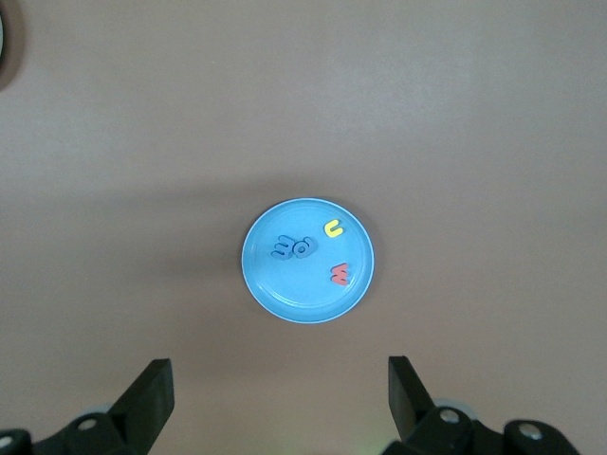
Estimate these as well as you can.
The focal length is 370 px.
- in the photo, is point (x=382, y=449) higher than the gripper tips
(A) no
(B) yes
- (A) no
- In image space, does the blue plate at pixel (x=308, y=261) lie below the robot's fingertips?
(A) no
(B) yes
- (A) no
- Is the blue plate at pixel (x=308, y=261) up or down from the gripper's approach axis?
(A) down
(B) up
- (A) down
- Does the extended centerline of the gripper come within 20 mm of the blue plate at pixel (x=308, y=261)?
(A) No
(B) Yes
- (A) No
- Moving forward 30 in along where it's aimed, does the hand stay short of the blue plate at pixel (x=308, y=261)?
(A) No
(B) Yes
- (A) No
